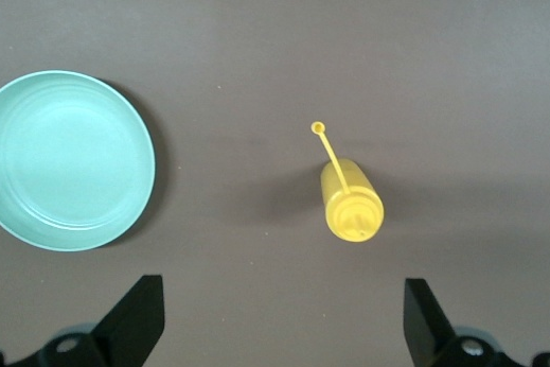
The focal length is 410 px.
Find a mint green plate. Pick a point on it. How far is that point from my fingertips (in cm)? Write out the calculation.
Where the fingertips would meet: at (287, 286), depth: about 16.4 cm
Mint green plate: at (63, 151), depth: about 45.9 cm
Forward = object depth - fingertip depth = 45.9 - 16.4 = 29.5 cm
Right of the fingertips: about -27.2 cm
Down from the fingertips: about -4.4 cm
Distance = sqrt(forward^2 + right^2 + down^2) = sqrt(29.5^2 + (-27.2)^2 + (-4.4)^2) = 40.4 cm
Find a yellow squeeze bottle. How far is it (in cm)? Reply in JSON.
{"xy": [355, 210], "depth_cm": 32.3}
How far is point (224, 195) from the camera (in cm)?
47.2
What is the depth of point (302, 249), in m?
0.481
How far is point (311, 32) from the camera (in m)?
0.453
